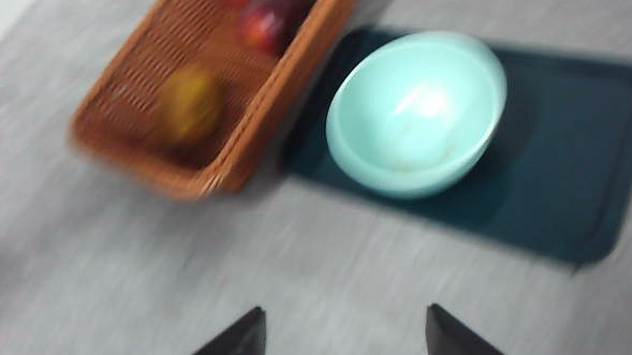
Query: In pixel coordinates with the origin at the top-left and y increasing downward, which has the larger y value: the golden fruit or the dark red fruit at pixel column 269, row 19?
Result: The golden fruit.
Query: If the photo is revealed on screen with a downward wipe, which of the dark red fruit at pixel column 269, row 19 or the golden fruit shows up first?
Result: The dark red fruit.
